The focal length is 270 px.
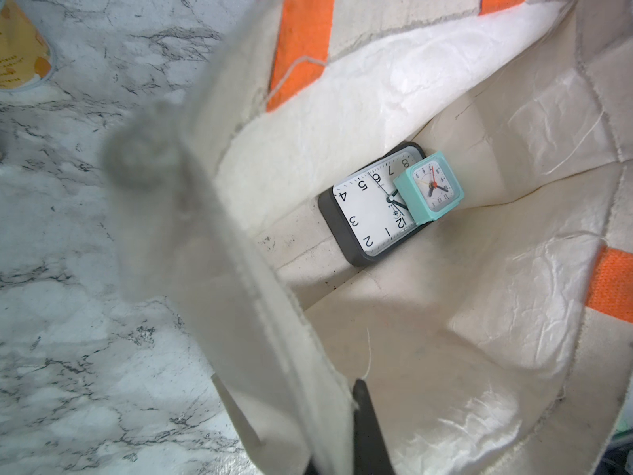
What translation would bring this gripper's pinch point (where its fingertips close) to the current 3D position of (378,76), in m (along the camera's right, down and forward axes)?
(0.021, -0.127, 0.037)

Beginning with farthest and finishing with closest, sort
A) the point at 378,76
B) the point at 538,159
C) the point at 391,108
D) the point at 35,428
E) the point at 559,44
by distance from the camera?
the point at 35,428
the point at 538,159
the point at 559,44
the point at 391,108
the point at 378,76

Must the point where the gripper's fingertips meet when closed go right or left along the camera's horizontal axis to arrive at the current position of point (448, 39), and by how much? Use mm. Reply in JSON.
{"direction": "right", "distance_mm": 60}

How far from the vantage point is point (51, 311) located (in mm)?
257

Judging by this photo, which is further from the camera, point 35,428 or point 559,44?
point 35,428

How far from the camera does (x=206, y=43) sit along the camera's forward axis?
349mm

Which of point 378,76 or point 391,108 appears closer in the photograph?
point 378,76

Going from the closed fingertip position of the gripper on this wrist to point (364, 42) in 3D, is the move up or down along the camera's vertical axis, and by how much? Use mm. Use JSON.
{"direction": "up", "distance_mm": 127}

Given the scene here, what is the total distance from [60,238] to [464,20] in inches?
14.03

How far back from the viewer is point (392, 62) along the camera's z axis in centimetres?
12.8

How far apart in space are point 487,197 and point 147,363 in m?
0.373

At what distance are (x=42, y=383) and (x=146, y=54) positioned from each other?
32.1 cm

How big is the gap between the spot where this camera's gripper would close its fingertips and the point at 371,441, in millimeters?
30

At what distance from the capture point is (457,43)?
0.141 metres

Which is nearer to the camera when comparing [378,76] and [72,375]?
[378,76]

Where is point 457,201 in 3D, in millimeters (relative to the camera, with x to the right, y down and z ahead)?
(162, -38, 288)

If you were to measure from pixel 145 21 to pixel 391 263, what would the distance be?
39.0 centimetres

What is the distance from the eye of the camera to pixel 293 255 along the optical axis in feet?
0.990

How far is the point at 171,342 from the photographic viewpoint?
267 mm

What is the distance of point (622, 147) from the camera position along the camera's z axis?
169mm

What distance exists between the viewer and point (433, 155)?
29.3cm

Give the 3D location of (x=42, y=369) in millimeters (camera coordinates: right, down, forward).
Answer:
(-226, 103, 246)

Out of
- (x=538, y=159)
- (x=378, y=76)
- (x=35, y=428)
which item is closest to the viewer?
(x=378, y=76)

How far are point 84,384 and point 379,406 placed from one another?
0.253 metres

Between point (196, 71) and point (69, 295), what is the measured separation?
0.841 feet

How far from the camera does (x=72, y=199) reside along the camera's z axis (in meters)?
0.281

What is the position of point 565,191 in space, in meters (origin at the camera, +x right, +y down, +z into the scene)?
(0.203, -0.035, 0.195)
